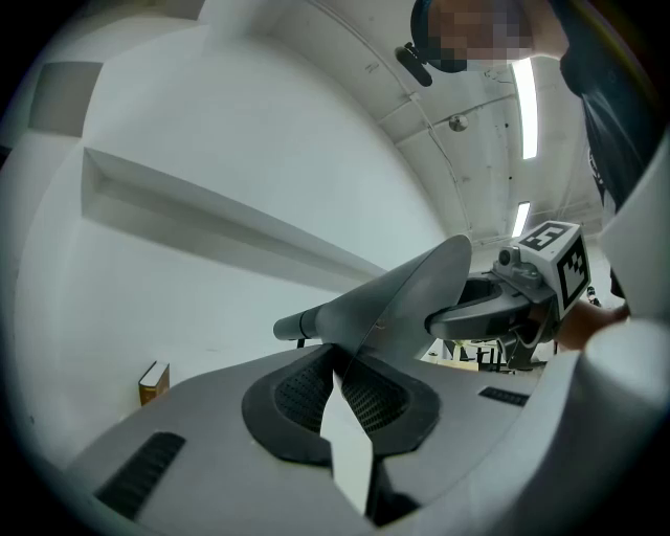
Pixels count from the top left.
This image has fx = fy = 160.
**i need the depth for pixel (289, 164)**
about 53 centimeters

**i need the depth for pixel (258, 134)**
about 44 centimeters

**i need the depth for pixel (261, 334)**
about 52 centimeters

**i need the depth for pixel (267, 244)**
about 60 centimeters

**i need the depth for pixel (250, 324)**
about 51 centimeters

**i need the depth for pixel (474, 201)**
about 219 centimeters

